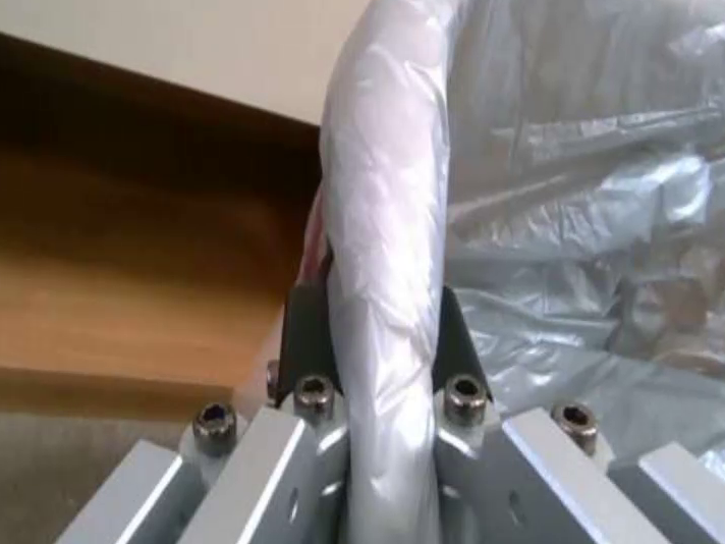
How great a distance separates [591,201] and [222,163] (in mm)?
461

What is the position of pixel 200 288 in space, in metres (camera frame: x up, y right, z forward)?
(-0.012, -0.157, 0.466)

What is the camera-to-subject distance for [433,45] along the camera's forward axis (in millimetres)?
122

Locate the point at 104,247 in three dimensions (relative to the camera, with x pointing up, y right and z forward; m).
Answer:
(0.018, -0.242, 0.443)

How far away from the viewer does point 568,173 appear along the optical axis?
19.5 centimetres

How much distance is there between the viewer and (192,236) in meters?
0.496

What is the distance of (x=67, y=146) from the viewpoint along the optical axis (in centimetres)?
48.7

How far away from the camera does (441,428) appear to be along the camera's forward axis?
10.1 cm

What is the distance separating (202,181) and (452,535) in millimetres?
502

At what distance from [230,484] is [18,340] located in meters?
0.379

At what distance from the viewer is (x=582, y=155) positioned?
190mm

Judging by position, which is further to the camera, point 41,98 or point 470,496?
point 41,98

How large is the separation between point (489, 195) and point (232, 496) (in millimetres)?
148

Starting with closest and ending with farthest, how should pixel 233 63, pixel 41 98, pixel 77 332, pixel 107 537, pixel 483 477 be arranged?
pixel 107 537 → pixel 483 477 → pixel 233 63 → pixel 77 332 → pixel 41 98

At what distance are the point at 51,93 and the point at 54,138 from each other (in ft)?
0.195

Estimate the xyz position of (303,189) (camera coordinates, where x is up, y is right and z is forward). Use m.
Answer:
(0.077, -0.075, 0.618)

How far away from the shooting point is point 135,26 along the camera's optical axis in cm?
21.6

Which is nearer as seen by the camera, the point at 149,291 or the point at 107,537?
the point at 107,537

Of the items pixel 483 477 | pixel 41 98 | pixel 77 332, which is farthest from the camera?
pixel 41 98

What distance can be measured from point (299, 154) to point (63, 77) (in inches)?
11.37

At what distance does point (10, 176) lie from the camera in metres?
0.436

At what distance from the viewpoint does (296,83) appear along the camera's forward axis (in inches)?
10.04

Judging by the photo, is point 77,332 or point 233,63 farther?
point 77,332
